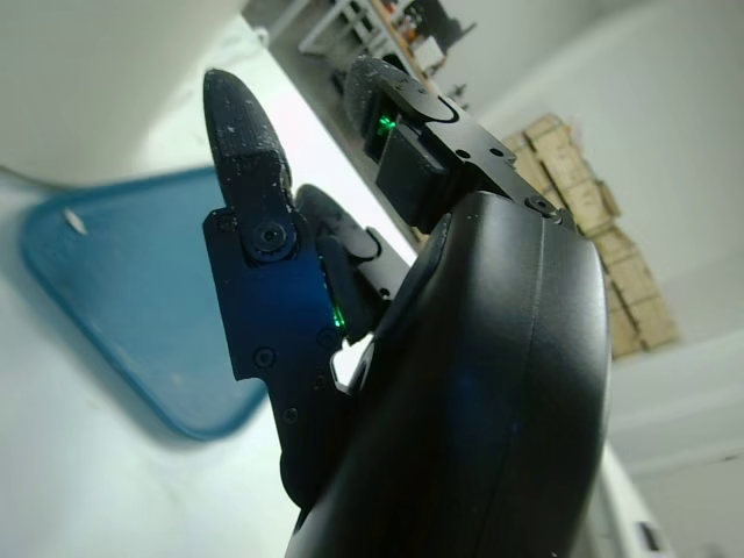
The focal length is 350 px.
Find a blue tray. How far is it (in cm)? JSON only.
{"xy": [130, 279], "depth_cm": 20.8}
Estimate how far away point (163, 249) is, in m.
0.235
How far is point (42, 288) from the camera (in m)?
0.173
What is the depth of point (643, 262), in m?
2.677
